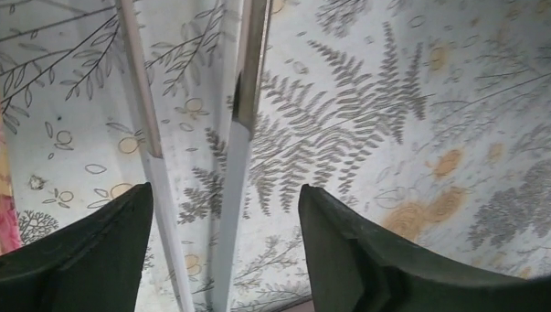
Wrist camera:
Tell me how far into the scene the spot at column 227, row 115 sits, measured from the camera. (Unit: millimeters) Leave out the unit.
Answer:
183
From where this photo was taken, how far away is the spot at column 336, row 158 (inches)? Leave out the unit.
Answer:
9.0
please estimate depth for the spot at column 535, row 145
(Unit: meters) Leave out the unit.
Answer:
0.316
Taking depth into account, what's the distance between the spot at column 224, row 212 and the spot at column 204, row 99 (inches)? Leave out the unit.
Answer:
2.6
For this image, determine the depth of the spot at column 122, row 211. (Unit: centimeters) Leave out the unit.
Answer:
10.7
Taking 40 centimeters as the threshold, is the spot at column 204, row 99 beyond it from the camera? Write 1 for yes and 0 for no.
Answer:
0
